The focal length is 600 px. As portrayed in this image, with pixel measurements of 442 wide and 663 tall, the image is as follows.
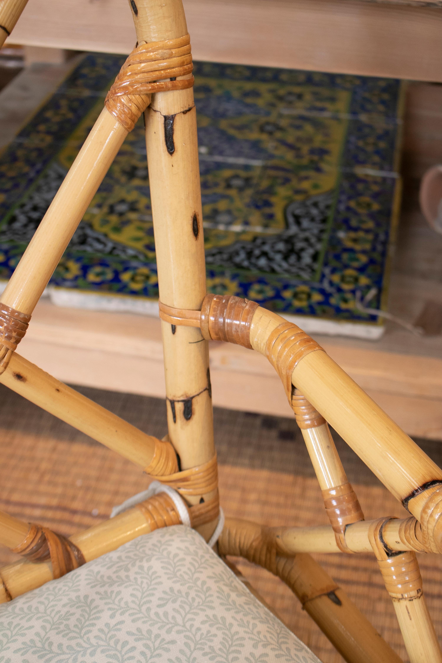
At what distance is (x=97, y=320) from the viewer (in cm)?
106

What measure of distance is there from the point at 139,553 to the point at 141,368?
59 cm

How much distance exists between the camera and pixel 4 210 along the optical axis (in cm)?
125

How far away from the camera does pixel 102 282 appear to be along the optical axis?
3.53 feet

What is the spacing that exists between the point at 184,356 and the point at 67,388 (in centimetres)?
11

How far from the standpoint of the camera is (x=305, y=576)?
616 mm

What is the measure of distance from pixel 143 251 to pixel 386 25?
66 centimetres

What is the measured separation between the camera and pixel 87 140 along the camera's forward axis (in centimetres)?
44

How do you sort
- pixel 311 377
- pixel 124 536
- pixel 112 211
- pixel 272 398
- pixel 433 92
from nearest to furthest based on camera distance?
pixel 311 377, pixel 124 536, pixel 272 398, pixel 112 211, pixel 433 92

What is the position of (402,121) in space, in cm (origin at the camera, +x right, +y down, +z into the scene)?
(49, -57, 161)

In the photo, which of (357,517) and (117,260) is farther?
(117,260)

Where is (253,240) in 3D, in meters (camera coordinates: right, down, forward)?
(0.06, -0.18, 1.20)

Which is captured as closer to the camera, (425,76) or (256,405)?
(425,76)

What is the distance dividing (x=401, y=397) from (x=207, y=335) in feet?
1.92

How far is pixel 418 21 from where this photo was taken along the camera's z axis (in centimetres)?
59

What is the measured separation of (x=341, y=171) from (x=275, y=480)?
73cm

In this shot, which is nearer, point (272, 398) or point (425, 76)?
point (425, 76)

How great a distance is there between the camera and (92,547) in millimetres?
557

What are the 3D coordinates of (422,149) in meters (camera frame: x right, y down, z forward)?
(0.55, -0.50, 1.62)

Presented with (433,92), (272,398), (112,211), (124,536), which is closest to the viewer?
(124,536)

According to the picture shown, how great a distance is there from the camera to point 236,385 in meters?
1.05

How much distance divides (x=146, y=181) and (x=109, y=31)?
717mm

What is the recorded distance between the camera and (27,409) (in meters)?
1.36
